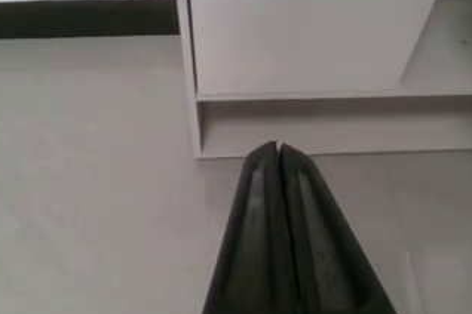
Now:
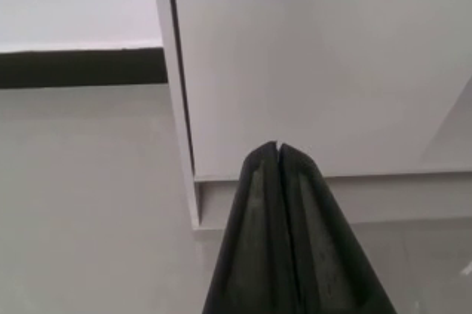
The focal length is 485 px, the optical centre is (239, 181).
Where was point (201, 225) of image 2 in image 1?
[203, 153]
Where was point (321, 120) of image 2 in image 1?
[311, 37]
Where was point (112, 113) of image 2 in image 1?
[120, 59]
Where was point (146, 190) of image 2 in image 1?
[152, 125]
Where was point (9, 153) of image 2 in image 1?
[26, 93]
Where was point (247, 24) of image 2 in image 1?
out of view
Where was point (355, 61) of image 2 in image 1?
out of view
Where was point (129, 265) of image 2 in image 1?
[138, 188]
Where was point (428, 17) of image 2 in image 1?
out of view
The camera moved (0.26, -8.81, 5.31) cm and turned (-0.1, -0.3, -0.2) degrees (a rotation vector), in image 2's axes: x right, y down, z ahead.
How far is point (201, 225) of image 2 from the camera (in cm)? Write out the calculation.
Match in image 1: (203, 153)
Lens distortion: small
Corrected for the turn = (203, 153) rotated by (0.1, 0.3, 0.2) degrees = (206, 152)
Disparity in y = 152 - 225 = -73 px
Pixels from centre = 152 - 181 = -29 px
Depth = (focal length * move down - pixels from centre * move ahead) / disparity = (485 * (-8.81) - (-29) * 5.31) / (-73) = (-4272.85 - (-153.99)) / (-73) = -4118.86 / (-73) = 56.4 cm
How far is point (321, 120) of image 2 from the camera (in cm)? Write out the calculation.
Match in image 1: (311, 37)
Lens distortion: small
Corrected for the turn = (311, 37) rotated by (0.1, 0.3, 0.2) degrees = (314, 36)
Disparity in y = 36 - 120 = -84 px
Pixels from centre = 36 - 181 = -145 px
Depth = (focal length * move down - pixels from centre * move ahead) / disparity = (485 * (-8.81) - (-145) * 5.31) / (-84) = (-4272.85 - (-769.95)) / (-84) = -3502.9 / (-84) = 41.7 cm
